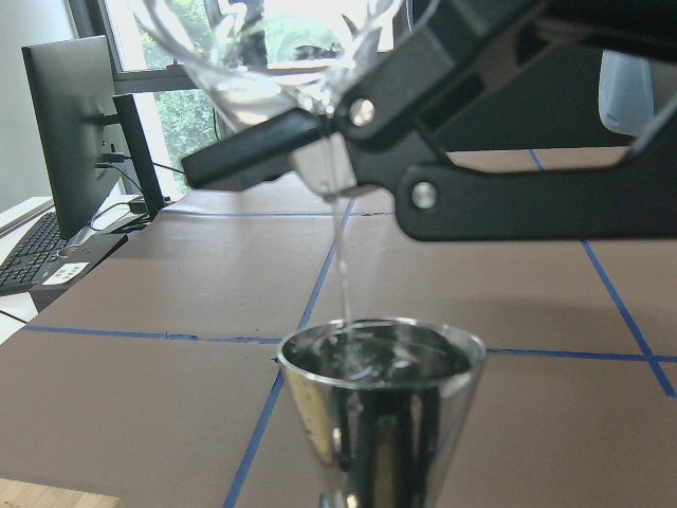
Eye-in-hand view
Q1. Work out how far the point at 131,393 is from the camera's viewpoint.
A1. 21.7 inches

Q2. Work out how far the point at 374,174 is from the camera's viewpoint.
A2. 4.1 inches

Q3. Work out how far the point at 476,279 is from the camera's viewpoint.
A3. 27.6 inches

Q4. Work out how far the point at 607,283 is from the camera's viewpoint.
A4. 26.3 inches

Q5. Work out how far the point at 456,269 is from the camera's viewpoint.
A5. 28.9 inches

